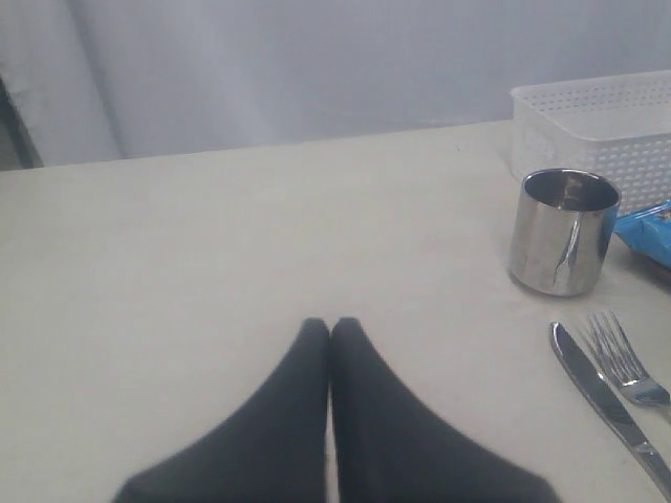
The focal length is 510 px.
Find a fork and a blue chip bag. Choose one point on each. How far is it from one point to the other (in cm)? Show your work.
Fork: at (609, 345), depth ≈ 35.3 cm
Blue chip bag: at (644, 230), depth ≈ 38.7 cm
Offset in the image plane ≈ 8.9 cm
Depth offset = 38.7 - 35.3 = 3.4 cm
Total distance = √(offset in the image plane² + depth offset²) = √(8.9² + 3.4²) = 9.5 cm
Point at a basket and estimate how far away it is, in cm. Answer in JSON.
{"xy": [604, 126], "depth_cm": 59.2}
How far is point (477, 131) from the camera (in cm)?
69.1
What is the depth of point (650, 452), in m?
0.289
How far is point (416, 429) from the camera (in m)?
0.070
